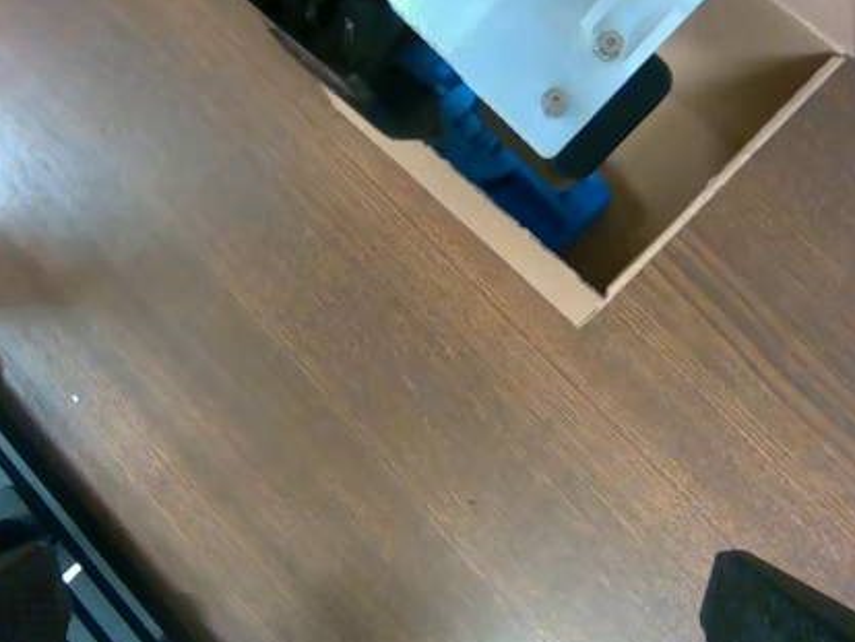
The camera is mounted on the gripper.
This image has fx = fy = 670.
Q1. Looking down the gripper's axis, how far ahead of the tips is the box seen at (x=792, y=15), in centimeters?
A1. 22.5

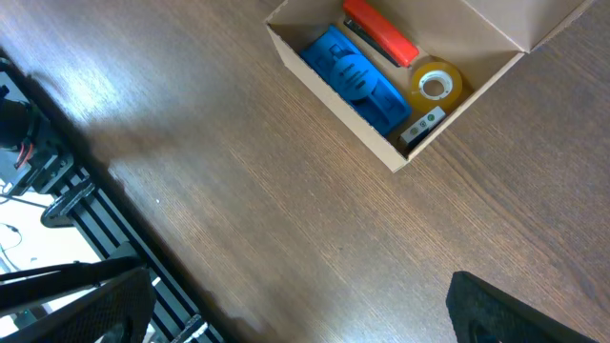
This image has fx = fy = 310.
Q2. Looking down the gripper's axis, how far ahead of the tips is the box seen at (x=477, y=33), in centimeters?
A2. 24.0

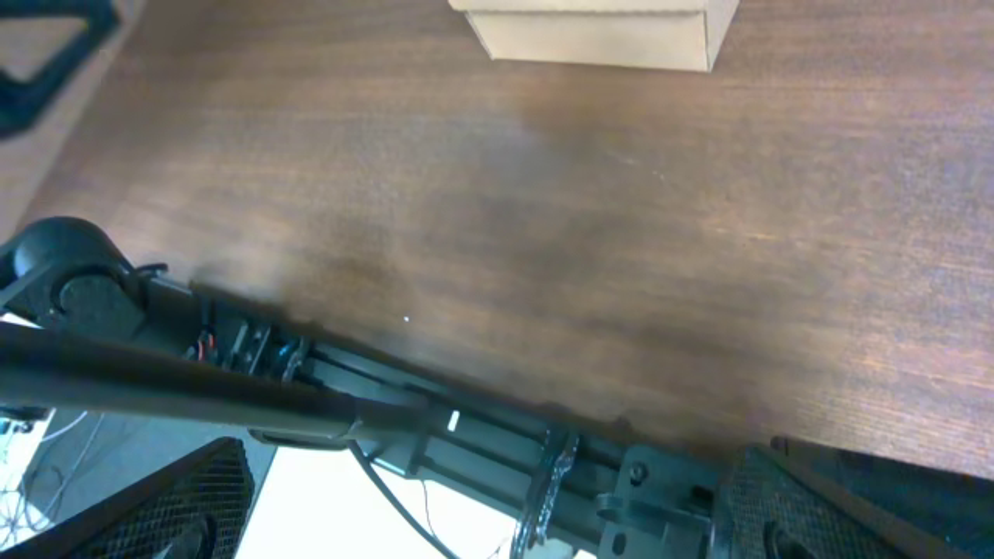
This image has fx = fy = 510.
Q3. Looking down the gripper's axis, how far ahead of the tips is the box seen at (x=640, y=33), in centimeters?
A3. 31.8

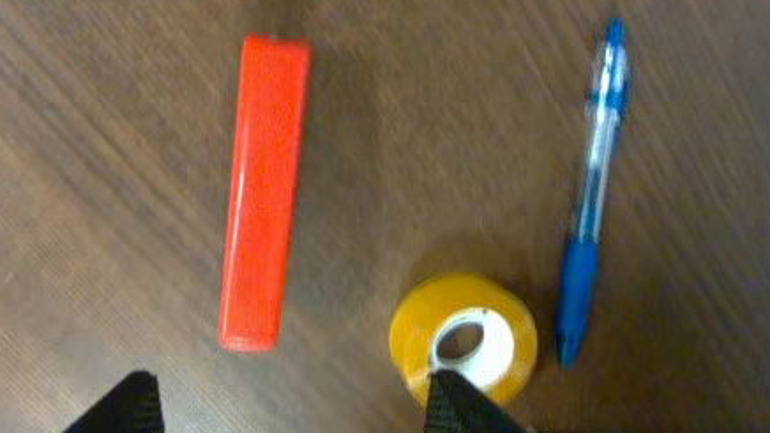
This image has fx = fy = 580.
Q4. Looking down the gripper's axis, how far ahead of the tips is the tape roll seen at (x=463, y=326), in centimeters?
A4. 12.4

